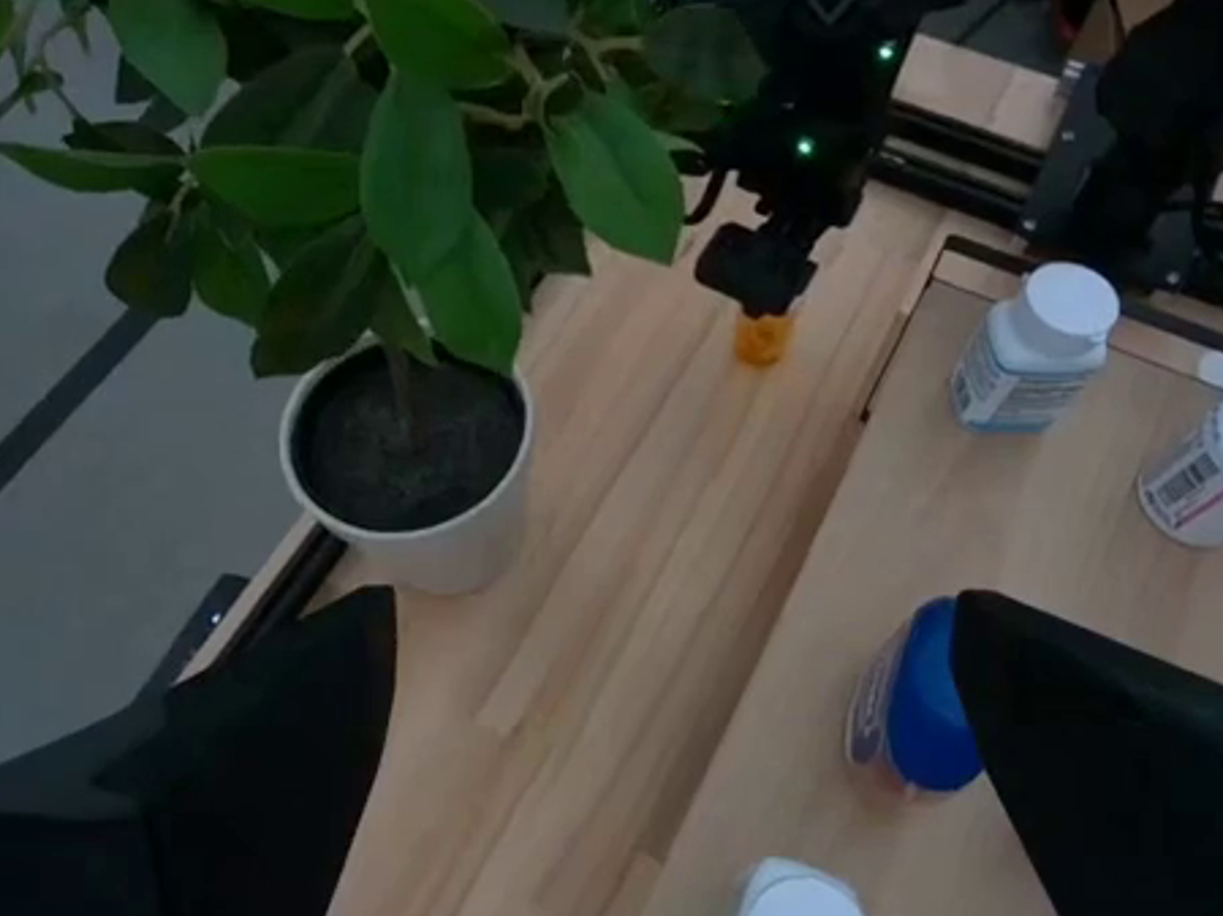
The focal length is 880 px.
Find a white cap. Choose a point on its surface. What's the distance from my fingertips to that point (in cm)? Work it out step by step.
Where the fingertips would meet: pixel (693, 637), depth ≈ 11.0 cm
White cap: pixel (1069, 300), depth ≈ 37.3 cm
Ahead = object depth - fingertip depth = 37.3 - 11.0 = 26.3 cm
Right of the fingertips ≈ 18.5 cm
Down from the fingertips ≈ -9.7 cm
Straight-line distance = √(ahead² + right² + down²) = √(26.3² + 18.5² + (-9.7)²) = 33.6 cm
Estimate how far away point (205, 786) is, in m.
0.063
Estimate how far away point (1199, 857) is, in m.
0.070
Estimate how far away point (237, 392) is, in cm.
162.9
